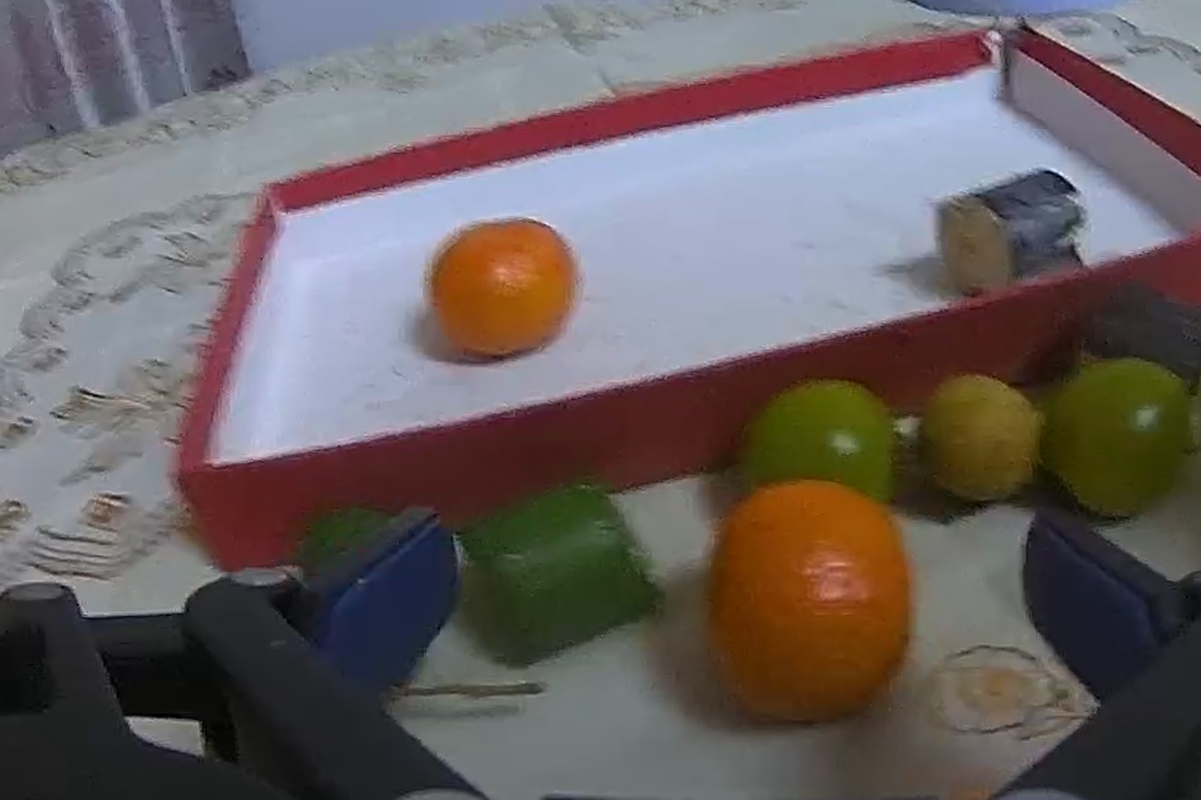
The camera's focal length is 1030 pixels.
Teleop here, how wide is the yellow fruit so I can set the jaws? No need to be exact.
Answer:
3 centimetres
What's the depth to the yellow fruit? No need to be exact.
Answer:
22 centimetres
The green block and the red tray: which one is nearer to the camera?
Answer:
the green block
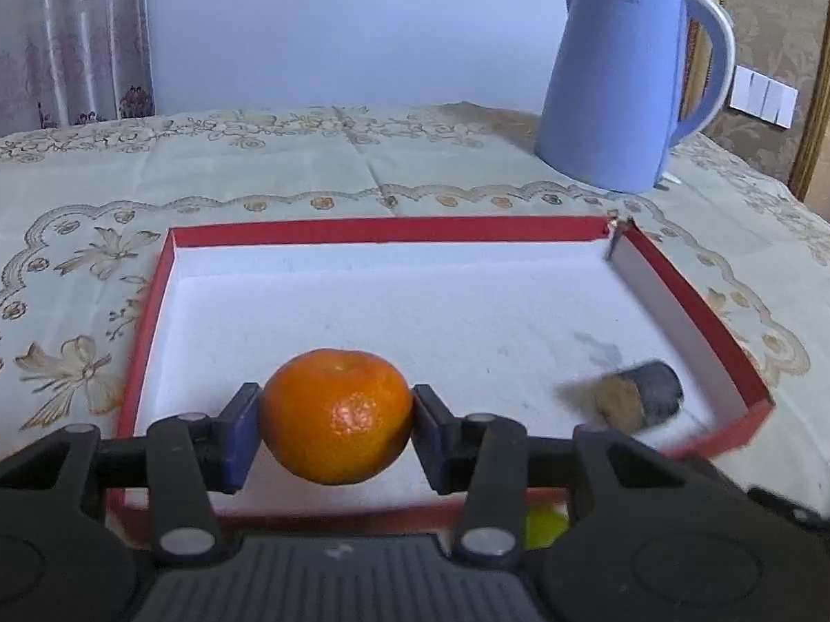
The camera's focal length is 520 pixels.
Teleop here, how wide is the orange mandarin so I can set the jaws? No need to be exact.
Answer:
4 centimetres
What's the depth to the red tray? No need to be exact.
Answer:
32 centimetres
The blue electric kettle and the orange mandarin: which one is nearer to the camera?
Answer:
the orange mandarin
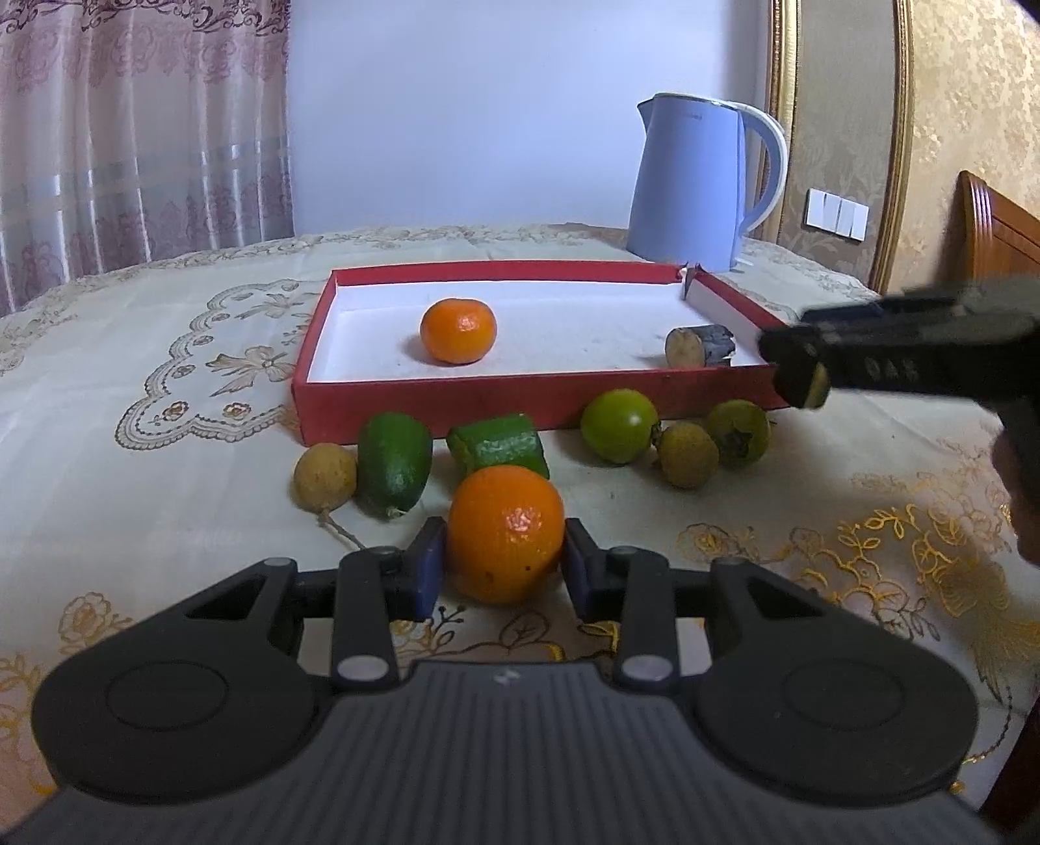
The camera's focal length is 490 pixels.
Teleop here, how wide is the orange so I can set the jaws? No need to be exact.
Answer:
3 centimetres
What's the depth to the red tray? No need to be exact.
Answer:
22 centimetres
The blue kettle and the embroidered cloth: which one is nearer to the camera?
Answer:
the embroidered cloth
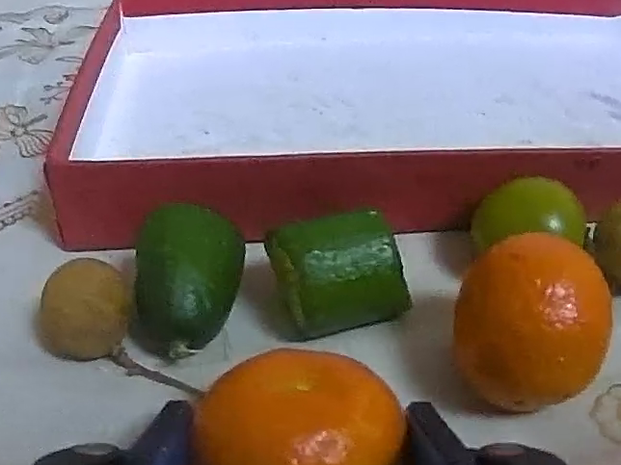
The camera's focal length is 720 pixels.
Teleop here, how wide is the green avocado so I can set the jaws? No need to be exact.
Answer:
3 centimetres
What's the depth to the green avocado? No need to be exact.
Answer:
19 centimetres
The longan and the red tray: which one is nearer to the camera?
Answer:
the longan
